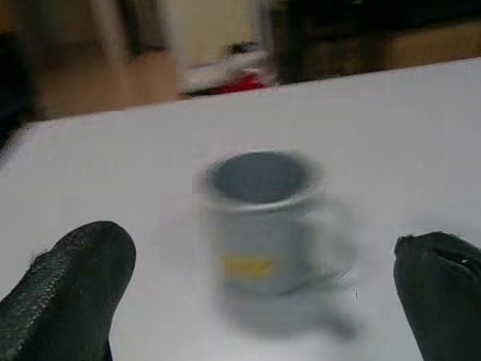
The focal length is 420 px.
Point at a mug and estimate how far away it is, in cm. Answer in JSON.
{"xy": [279, 233], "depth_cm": 25.9}
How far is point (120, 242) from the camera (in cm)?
9.4
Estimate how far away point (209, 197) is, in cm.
27.9
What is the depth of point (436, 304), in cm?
8.3
